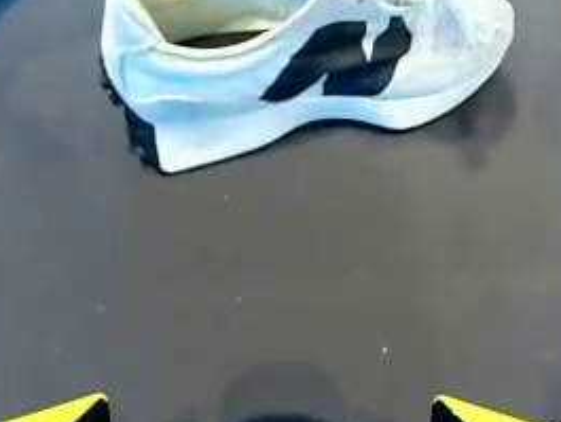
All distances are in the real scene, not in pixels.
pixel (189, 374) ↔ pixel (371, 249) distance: 5.0 inches
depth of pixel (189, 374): 9.1 inches
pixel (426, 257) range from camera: 10.1 inches
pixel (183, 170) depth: 11.2 inches
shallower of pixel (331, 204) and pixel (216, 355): pixel (216, 355)
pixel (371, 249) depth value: 10.2 inches
